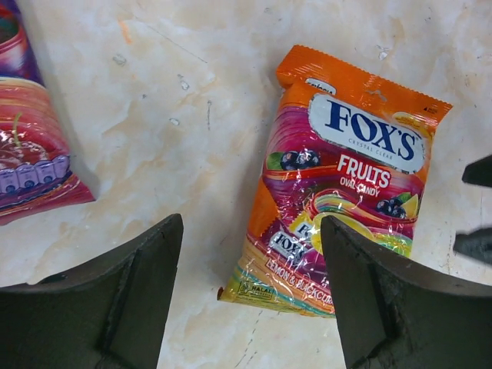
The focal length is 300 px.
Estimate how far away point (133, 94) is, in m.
0.18
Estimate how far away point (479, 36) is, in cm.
25.9
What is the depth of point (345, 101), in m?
0.20
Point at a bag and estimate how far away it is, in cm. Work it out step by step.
Position in the image: (347, 157)
Opposite edges: (300, 313), (368, 73)
Span in pixels = √((368 − 300)² + (313 − 73)²) = 249 px
Real span ≈ 16.3 cm
Depth = focal length × real span ÷ span in pixels = 300 × 16.3 ÷ 249 = 19.6 cm
